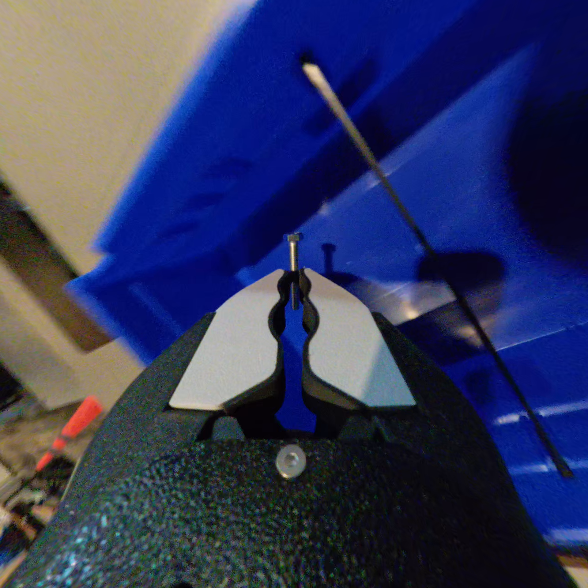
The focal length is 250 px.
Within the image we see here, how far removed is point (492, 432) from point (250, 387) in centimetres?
15.7

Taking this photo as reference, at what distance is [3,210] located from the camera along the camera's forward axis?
0.857 feet

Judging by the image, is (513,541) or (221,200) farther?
(221,200)

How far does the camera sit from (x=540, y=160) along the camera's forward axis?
0.413 ft

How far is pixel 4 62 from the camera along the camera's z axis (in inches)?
7.47

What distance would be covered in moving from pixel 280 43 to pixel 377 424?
0.105m

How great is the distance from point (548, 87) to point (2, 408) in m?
4.359

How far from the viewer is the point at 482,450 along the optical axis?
5.6cm

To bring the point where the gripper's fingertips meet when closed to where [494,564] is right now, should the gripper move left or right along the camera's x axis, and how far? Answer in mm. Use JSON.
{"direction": "right", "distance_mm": 31}

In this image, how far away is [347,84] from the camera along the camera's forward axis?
108 millimetres

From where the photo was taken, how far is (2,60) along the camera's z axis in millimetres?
189

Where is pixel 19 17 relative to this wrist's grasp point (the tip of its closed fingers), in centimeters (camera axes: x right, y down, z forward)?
(-19.2, -18.3, 2.8)

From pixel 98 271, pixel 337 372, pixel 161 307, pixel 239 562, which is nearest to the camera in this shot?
pixel 239 562

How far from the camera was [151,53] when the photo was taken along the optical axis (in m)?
0.159

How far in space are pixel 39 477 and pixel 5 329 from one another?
4.584 meters

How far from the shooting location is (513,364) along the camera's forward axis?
0.527ft

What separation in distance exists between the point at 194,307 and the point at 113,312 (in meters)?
0.048

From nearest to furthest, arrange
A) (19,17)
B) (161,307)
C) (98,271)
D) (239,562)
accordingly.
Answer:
(239,562)
(98,271)
(161,307)
(19,17)

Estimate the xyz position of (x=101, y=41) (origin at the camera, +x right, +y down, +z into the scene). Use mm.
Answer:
(-128, -168, 164)

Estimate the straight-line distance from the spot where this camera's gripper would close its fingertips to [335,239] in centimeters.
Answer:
5.1

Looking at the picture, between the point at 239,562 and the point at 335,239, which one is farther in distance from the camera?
the point at 335,239

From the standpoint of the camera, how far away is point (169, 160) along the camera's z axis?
0.083 meters

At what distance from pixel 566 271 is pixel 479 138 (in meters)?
0.092

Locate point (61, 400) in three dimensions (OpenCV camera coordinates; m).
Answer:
(-1.419, 0.650, 1.507)

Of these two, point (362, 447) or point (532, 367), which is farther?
point (532, 367)

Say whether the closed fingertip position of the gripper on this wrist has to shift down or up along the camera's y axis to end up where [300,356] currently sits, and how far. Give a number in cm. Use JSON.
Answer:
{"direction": "down", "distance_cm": 6.8}

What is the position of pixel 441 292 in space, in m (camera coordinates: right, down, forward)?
(0.101, -0.001, 0.169)
